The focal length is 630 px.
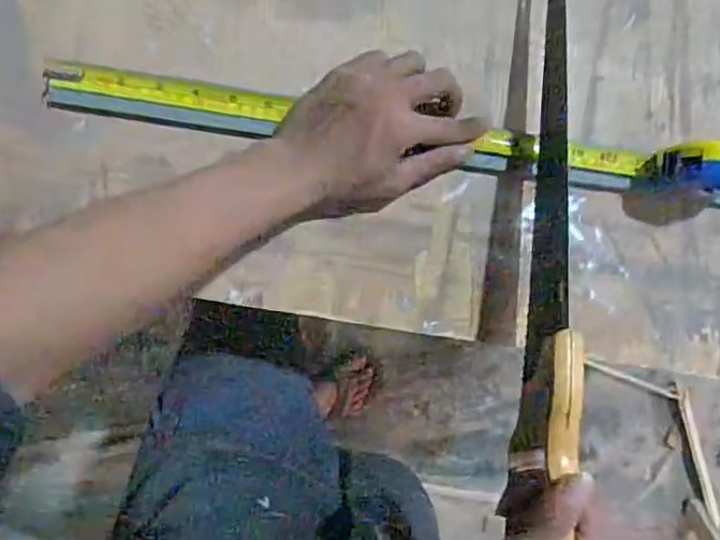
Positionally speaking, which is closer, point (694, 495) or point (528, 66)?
point (528, 66)

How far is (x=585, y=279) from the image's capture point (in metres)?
0.486

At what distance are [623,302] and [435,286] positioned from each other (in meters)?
0.152

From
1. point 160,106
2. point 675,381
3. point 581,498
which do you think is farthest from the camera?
point 675,381

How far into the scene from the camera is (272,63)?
1.569ft

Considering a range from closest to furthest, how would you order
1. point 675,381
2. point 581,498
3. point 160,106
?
point 581,498, point 160,106, point 675,381

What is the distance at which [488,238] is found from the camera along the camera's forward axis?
47.8 centimetres

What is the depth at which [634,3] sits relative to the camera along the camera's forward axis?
19.01 inches

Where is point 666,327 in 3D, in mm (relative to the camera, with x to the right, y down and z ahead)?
(243, 46, 491)

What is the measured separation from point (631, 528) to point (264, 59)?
1.343 m

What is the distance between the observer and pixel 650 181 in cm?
46.7

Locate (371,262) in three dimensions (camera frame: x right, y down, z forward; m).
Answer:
(0.009, -0.006, 0.472)

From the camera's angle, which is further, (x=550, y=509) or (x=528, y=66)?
(x=528, y=66)

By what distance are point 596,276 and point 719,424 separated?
1138 mm

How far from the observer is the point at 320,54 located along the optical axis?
479 millimetres

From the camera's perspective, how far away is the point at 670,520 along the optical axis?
135.0 centimetres

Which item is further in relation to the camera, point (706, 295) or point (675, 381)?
point (675, 381)

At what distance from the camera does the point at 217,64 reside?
473 millimetres

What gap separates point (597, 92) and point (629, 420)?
106.7cm

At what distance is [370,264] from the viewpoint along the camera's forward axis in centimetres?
47.2

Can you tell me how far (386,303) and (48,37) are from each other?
0.305 meters

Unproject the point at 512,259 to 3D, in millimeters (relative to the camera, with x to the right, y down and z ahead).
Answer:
(118, -8, 487)

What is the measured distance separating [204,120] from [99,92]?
0.072m
